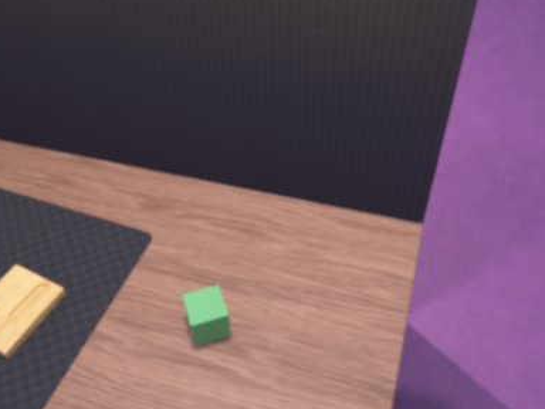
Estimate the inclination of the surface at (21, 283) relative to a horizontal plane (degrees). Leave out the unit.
0
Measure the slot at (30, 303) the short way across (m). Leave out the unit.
0.026
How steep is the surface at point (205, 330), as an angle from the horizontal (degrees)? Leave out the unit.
89
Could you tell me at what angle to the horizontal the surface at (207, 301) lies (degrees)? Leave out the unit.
0
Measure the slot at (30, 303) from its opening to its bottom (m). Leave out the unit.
0.003
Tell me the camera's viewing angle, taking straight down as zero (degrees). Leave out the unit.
42
